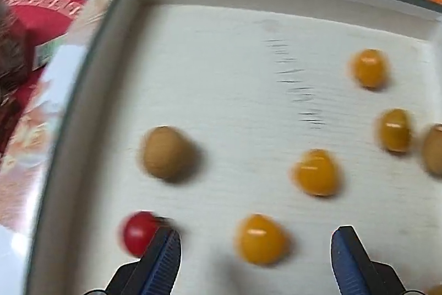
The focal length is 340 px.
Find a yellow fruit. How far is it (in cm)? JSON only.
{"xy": [261, 238], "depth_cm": 14.0}
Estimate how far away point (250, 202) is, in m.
0.165
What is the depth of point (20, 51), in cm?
39.6
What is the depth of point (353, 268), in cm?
9.2
